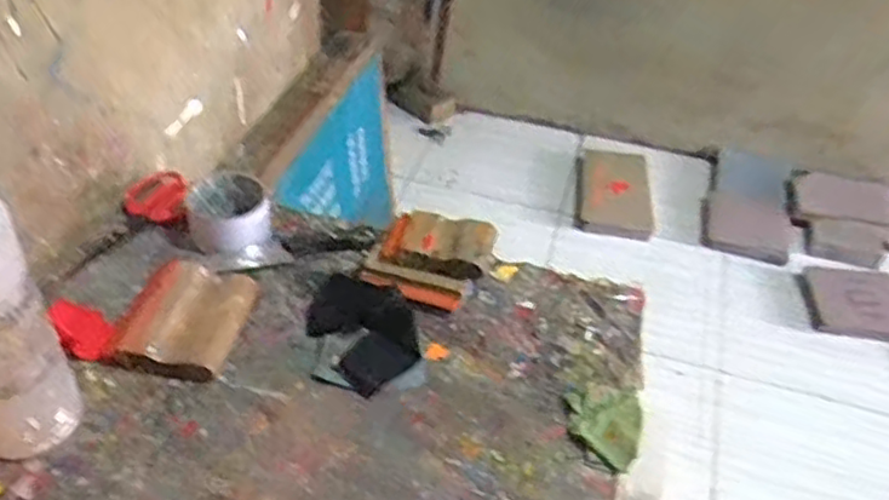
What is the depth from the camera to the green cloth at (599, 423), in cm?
63.9
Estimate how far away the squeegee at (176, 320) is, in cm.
68.5
